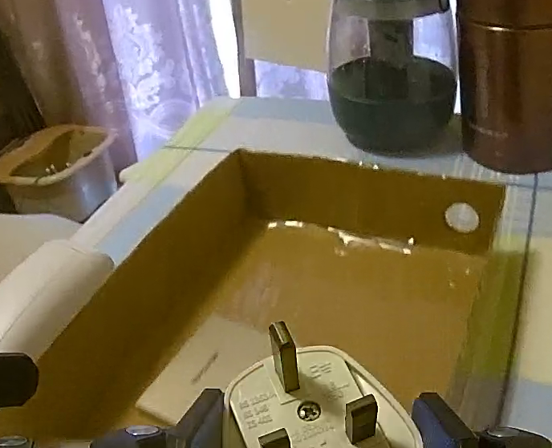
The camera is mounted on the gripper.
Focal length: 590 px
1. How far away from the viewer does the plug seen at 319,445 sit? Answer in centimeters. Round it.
12
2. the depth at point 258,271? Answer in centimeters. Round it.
45
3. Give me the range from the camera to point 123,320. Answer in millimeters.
371
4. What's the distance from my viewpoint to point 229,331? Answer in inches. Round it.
16
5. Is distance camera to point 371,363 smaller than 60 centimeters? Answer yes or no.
yes
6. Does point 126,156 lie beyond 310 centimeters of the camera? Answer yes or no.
no
